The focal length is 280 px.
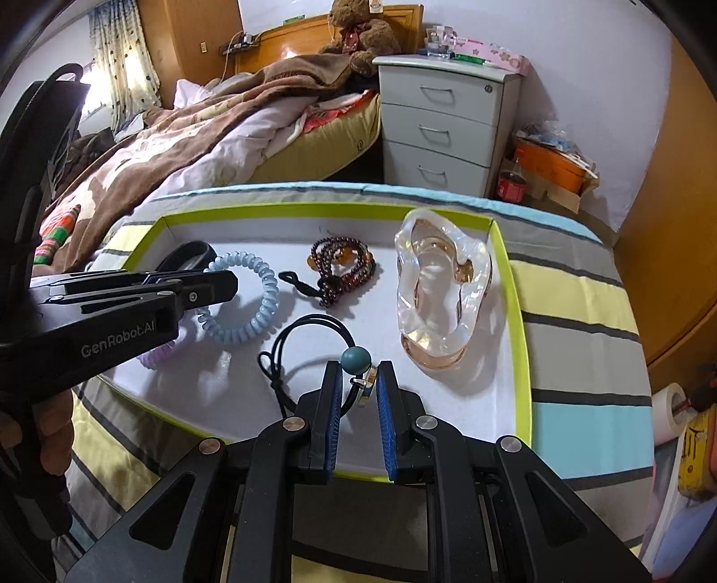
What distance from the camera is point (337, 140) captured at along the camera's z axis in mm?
729

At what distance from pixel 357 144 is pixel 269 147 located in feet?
1.036

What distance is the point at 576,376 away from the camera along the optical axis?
0.405 ft

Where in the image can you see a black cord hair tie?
(304, 341)

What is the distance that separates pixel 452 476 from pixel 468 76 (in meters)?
0.833

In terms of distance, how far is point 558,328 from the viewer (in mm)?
143

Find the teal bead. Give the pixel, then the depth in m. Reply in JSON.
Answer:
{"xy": [356, 358], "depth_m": 0.113}

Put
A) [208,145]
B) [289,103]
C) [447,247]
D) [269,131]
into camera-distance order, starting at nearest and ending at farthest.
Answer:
[447,247] → [208,145] → [269,131] → [289,103]

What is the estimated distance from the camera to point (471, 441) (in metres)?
0.070

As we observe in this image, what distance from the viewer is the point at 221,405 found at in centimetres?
13.2

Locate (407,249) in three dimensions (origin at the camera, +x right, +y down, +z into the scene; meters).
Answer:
(0.026, -0.027, 0.139)

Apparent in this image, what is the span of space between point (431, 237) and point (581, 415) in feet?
0.458

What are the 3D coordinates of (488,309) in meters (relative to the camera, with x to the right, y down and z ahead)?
(0.080, 0.005, 0.153)

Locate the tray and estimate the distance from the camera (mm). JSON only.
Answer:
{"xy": [515, 314], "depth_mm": 119}

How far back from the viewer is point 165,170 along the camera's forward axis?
493 mm

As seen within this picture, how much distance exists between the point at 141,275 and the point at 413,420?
162 millimetres

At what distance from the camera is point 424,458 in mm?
65

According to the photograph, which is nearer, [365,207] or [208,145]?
[365,207]

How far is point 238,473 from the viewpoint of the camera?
0.198 ft

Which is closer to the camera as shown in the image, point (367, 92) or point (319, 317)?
point (319, 317)
